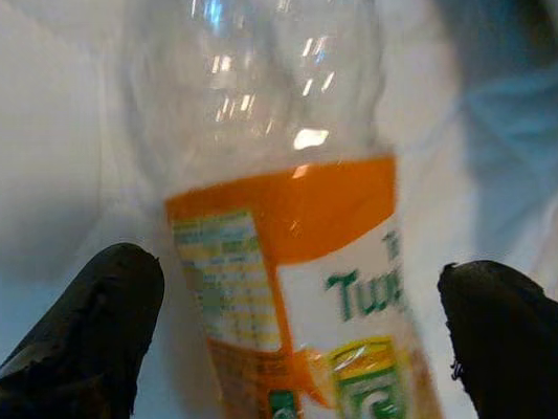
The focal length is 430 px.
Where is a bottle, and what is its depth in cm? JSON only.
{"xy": [302, 251], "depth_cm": 8.8}
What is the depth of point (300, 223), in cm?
8.7
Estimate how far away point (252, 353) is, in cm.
9.3
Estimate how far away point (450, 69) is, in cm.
16.2
